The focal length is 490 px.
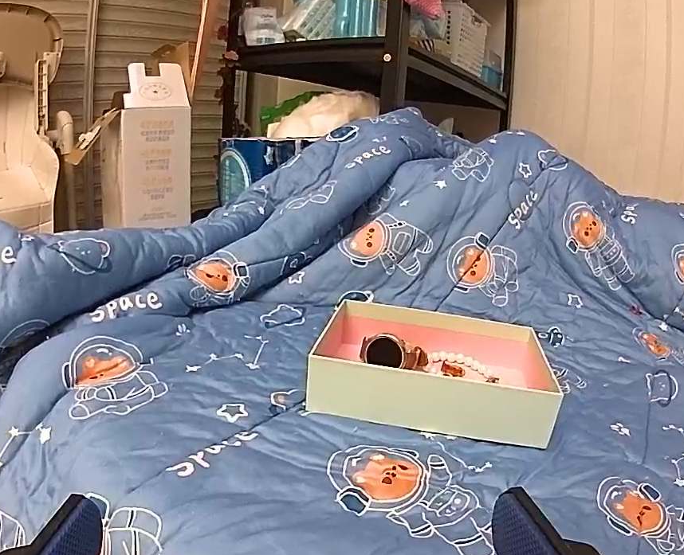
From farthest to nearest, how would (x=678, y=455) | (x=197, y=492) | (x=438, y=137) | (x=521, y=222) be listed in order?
(x=438, y=137) > (x=521, y=222) > (x=678, y=455) > (x=197, y=492)

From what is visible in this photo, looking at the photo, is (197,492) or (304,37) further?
(304,37)

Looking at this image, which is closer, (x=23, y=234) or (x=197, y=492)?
(x=197, y=492)

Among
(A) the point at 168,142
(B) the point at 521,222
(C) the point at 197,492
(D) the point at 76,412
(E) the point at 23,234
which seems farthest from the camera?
(A) the point at 168,142

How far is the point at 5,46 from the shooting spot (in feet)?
3.43

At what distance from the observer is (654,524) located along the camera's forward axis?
0.874 ft

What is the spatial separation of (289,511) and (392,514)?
0.201ft

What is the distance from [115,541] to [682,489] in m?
0.42

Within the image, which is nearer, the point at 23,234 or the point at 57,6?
the point at 23,234

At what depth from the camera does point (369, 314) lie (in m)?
0.50

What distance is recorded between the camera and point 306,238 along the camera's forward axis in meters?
0.60

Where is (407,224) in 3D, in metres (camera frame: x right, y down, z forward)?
(0.083, -0.068, 0.613)

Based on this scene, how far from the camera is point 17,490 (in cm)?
26.0

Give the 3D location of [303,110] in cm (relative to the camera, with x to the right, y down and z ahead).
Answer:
(-7.7, -36.7, 102.3)

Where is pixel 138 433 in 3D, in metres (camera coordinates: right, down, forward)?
(-0.136, 0.102, 0.295)

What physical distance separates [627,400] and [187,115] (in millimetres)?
729

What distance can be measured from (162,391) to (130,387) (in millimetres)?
26

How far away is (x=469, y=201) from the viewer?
2.067 feet

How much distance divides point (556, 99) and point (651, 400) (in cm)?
127.9

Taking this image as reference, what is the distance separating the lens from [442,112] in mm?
1657

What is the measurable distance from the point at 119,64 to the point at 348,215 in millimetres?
1329

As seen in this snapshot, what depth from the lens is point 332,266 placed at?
1.977 ft

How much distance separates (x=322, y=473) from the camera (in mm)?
295
